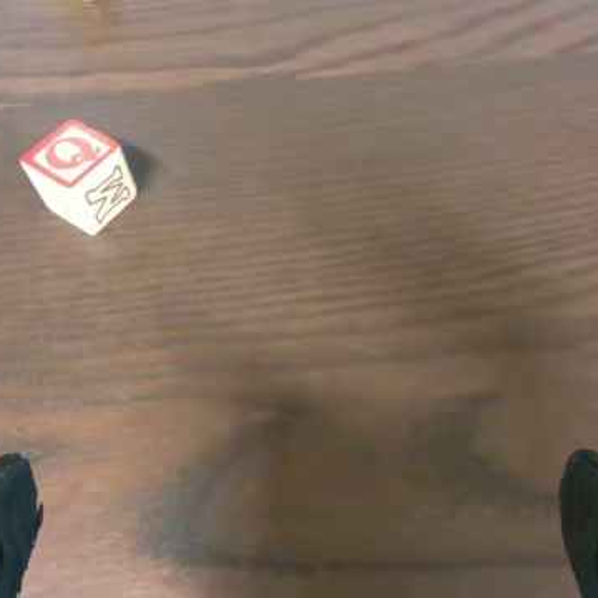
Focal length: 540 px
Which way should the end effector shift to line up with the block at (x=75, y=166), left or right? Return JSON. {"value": "left"}
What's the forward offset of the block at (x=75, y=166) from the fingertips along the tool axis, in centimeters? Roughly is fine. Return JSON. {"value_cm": 14}
